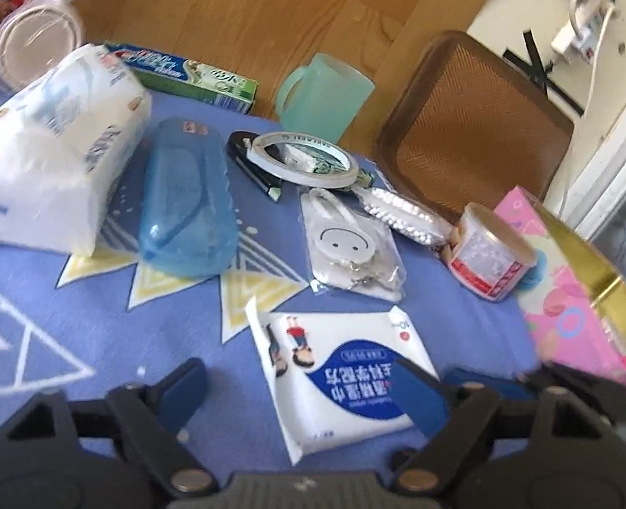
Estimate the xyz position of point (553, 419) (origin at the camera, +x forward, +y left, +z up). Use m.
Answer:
(0.071, -0.057, -0.038)

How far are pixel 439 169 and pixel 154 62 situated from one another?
41.6 cm

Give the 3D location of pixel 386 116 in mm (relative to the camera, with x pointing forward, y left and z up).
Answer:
(505, -103, 193)

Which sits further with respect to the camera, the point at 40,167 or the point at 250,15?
the point at 250,15

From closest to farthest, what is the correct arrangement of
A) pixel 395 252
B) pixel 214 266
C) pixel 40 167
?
1. pixel 40 167
2. pixel 214 266
3. pixel 395 252

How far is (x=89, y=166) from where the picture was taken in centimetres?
14.8

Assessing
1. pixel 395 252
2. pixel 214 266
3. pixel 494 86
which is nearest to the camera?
pixel 214 266

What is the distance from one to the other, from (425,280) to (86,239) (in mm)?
238

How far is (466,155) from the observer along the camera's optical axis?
0.539 m

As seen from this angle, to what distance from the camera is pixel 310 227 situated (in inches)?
10.49

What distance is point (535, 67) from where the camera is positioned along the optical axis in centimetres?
48.4

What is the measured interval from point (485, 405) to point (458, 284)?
0.804 ft

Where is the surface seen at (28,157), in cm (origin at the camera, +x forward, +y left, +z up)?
(12.3, 11.7, 4.2)

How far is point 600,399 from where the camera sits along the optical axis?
0.159m

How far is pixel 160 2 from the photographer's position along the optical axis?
14.68 inches

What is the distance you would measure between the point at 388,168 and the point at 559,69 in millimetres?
374

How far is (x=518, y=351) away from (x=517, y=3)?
1.622ft

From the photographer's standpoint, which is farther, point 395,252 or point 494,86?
point 494,86

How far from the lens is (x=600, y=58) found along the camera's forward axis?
0.478 meters

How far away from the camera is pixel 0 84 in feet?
0.779

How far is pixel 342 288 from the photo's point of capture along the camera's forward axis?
0.235 meters

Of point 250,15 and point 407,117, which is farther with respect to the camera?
point 407,117

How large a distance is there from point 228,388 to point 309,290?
0.087m
